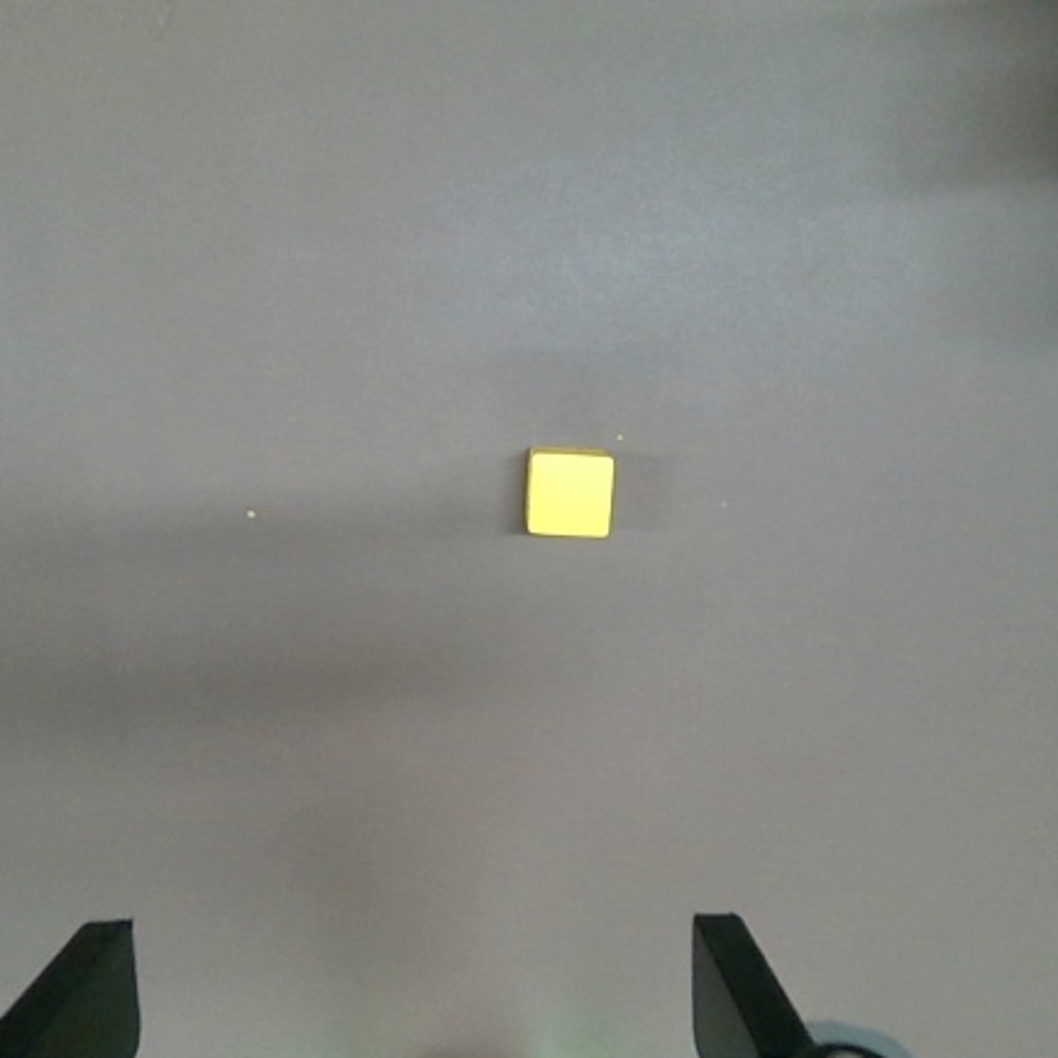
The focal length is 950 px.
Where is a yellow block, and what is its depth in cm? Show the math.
Pixel: (565, 482)
Endpoints: (570, 450), (570, 536)
Size in the image = 536 - 450 = 86 px
Actual size ≈ 5.2 cm
Distance from the camera = focal length × actual size / size in the image = 950 × 5.2 / 86 = 57.4 cm
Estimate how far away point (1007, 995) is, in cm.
70.6
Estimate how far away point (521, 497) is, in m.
0.626
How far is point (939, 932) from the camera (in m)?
0.695
